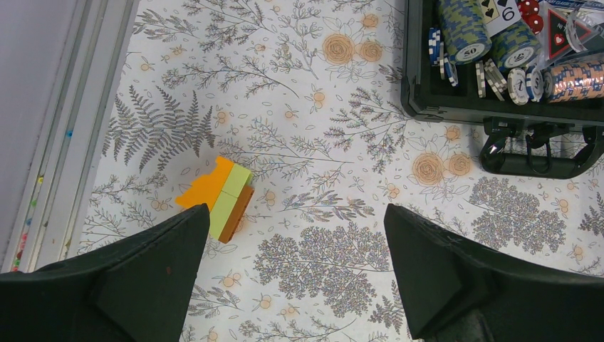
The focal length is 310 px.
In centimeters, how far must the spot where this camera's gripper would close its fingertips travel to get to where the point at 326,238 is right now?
21.3

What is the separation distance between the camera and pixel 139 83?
13.91 inches

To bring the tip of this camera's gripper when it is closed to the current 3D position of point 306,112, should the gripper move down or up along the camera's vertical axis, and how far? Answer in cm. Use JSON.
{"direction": "up", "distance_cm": 9.2}

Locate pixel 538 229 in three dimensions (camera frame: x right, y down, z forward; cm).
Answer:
(28.9, 6.8, 37.2)

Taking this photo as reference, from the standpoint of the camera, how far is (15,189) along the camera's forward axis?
35.8 centimetres

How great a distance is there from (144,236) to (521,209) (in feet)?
1.382

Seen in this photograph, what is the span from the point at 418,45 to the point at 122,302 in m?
0.344

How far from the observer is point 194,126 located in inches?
13.90

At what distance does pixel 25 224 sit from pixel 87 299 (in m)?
0.401

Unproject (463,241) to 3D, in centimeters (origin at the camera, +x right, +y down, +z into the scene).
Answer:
(5.1, 2.1, 9.8)

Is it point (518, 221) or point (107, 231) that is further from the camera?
point (518, 221)

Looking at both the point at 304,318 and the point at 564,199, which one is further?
the point at 564,199

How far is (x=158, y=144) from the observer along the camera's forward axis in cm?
34.9

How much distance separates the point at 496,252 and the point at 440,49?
0.290 meters

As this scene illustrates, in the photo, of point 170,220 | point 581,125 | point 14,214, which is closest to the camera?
point 170,220

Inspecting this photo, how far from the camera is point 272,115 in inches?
14.20

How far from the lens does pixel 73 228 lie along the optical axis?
1.122ft

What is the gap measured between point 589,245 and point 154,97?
556mm

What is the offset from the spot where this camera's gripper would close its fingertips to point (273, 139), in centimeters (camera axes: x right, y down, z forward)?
(-3.3, -6.0, 20.9)

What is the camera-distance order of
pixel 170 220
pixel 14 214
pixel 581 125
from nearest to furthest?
pixel 170 220 → pixel 581 125 → pixel 14 214

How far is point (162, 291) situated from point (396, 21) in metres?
0.400

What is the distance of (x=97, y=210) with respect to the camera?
1.110 ft

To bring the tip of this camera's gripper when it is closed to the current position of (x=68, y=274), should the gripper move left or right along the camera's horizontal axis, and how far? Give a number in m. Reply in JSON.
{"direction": "left", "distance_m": 0.047}

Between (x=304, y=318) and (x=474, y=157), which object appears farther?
(x=474, y=157)

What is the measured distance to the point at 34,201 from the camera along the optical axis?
1.163ft

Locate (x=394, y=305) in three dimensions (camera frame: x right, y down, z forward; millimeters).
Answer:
(105, 151, 352)

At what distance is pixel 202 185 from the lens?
31.7 cm
